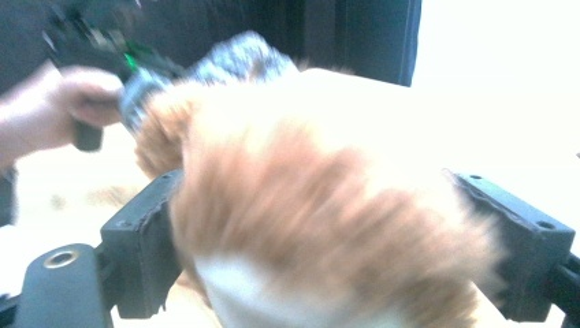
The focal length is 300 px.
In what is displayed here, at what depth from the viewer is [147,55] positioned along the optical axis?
28.0 cm

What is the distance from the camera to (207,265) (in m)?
0.07

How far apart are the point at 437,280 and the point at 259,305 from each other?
1.57 inches

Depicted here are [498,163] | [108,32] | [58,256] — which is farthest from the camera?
[498,163]

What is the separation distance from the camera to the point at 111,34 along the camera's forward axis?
261mm

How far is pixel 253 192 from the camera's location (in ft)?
0.23

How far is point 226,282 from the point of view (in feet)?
0.23

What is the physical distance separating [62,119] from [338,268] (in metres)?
0.30

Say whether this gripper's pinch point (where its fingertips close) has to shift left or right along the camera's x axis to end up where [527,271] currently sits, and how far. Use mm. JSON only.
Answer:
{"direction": "right", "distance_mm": 45}

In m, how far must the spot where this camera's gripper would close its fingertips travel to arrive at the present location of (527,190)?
0.28

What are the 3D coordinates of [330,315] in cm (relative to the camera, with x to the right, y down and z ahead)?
(0.9, 3.3, 6.5)

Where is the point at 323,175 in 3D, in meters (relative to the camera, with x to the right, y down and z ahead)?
(0.008, 0.003, 0.068)

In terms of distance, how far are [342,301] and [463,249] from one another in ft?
0.10

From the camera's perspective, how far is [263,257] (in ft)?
0.22

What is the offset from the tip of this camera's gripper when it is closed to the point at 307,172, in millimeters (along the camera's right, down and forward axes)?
(-5, -4, -44)

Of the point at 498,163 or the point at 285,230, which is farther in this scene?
the point at 498,163

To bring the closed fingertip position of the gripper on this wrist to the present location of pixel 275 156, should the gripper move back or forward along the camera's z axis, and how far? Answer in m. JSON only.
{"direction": "back", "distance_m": 0.043}

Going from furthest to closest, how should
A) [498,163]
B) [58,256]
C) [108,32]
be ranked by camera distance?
1. [498,163]
2. [108,32]
3. [58,256]

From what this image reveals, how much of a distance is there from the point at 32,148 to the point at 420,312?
350 mm

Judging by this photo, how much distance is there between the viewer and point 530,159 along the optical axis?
0.33m

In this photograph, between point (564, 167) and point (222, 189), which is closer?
point (222, 189)

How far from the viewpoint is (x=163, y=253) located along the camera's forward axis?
0.243 ft

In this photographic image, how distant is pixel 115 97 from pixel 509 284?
0.929 feet

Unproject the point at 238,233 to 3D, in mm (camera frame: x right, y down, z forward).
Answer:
(-12, 16, 70)

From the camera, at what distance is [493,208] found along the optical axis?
0.08m

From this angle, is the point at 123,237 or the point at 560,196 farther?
the point at 560,196

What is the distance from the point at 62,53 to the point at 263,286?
0.28 metres
